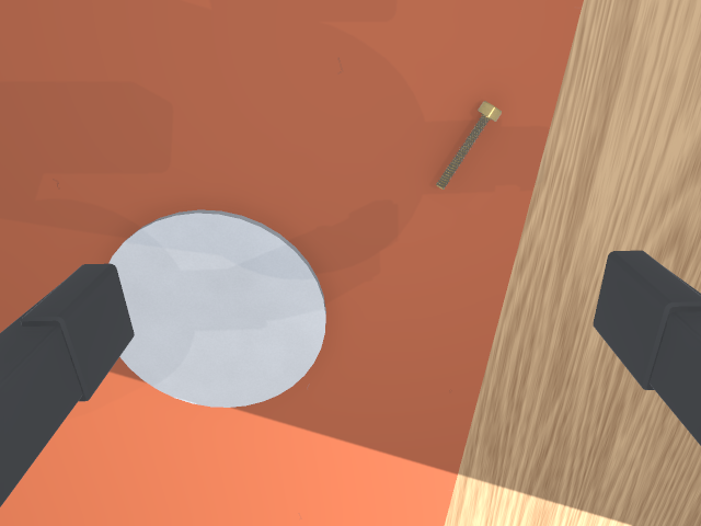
| distant one of the bolt at pixel (x=486, y=115), the coaster at pixel (x=219, y=308) | the coaster |
| distant one of pixel (x=31, y=110), pixel (x=146, y=403) | pixel (x=146, y=403) |
| distant one of pixel (x=227, y=167), pixel (x=197, y=483) | pixel (x=197, y=483) |
| distant one of pixel (x=507, y=524), pixel (x=173, y=191) | pixel (x=507, y=524) |
| camera range to pixel (x=531, y=442) | 243 mm |
